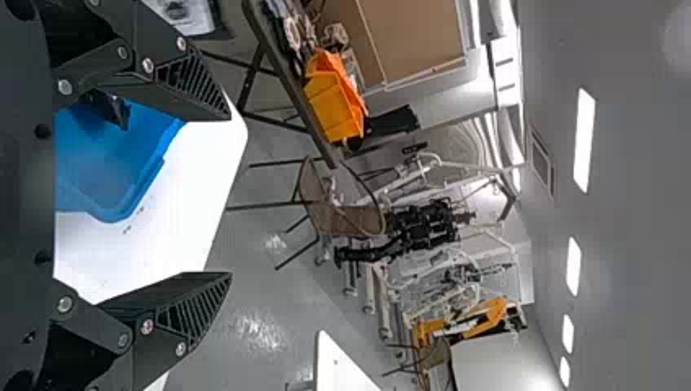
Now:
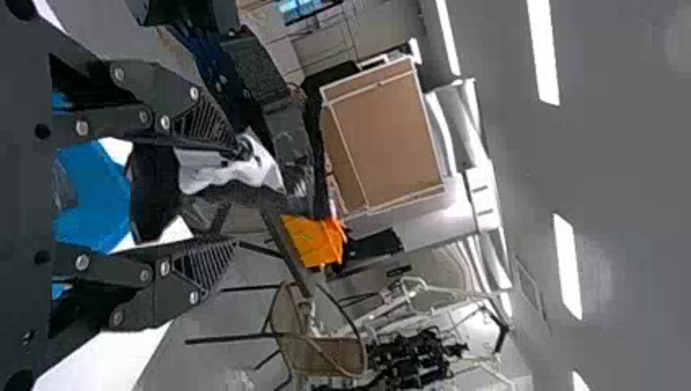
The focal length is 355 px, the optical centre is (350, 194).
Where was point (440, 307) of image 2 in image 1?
[453, 181]
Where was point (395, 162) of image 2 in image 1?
[415, 32]
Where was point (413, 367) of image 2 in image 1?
[424, 231]
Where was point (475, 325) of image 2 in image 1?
[484, 196]
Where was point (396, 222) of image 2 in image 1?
[414, 99]
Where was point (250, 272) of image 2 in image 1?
[273, 147]
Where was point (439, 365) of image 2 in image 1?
[448, 230]
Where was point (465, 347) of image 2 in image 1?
[473, 215]
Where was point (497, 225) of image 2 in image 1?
[517, 101]
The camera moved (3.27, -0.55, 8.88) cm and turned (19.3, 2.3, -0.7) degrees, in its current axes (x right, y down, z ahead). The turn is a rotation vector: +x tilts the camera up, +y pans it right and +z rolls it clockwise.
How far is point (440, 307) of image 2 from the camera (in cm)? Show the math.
Match in image 1: (453, 181)
Lens distortion: small
Without the rotation = (453, 181) rotated by (-19.3, -2.3, 0.7) degrees = (441, 305)
Parallax in y = 305 - 307 = -2 px, too small to triangulate
Depth by eye ≈ 473.9 cm
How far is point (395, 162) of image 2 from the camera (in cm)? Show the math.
Match in image 1: (415, 32)
Lens distortion: small
Without the rotation = (415, 32) rotated by (-19.3, -2.3, 0.7) degrees = (396, 163)
Parallax in x = 396 - 395 = 1 px, too small to triangulate
Depth by eye ≈ 364.4 cm
